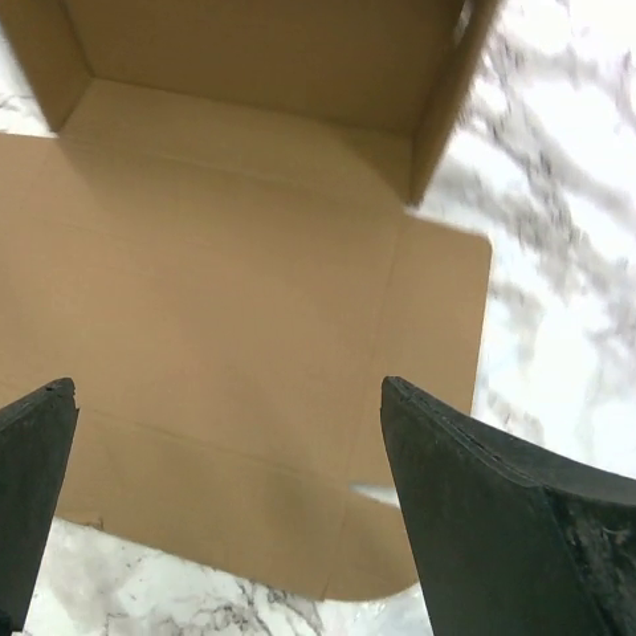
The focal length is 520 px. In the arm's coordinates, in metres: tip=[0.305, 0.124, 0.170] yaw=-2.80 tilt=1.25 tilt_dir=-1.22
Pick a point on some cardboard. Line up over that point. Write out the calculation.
Cardboard: at (208, 255)
Spot straight below the gripper: (246, 457)
Offset right in the image ≈ -0.022 m
Offset up in the image ≈ 0.128 m
Image right, in the arm's axes = (cos(yaw), sin(yaw)) = (cos(-2.80), sin(-2.80)) = (-0.942, -0.335)
Image up, in the arm's axes = (-sin(yaw), cos(yaw)) = (0.335, -0.942)
Move = offset right · image right + offset up · image up = -0.022 · (-0.942, -0.335) + 0.128 · (0.335, -0.942) = (0.064, -0.113) m
Target = tip + move = (0.305, 0.124) + (0.064, -0.113) = (0.369, 0.011) m
Distance to move = √(0.064² + (-0.113)²) = 0.130 m
Already lined up (within 0.02 m)? 0.130 ≥ 0.02, so no
